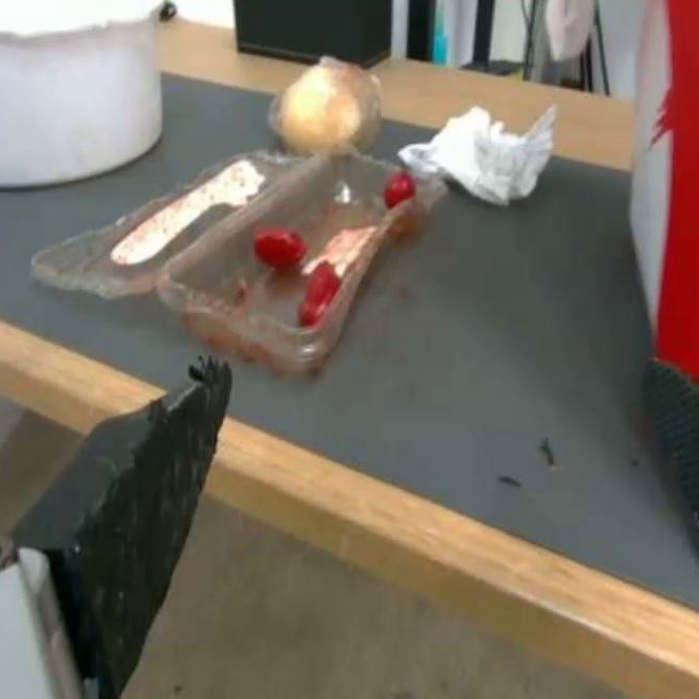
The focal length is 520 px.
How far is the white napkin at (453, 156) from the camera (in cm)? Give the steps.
True size: about 13.7 cm
Opposite edges: (400, 157), (550, 155)
Apparent size = sqrt((550 - 400)^2 + (157 - 155)^2) = 150 px
Distance from the camera = focal length * true size / apparent size = 520 * 13.7 / 150 = 47.5 cm
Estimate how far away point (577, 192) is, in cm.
46.8
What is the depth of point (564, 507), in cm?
23.8
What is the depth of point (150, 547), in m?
0.09
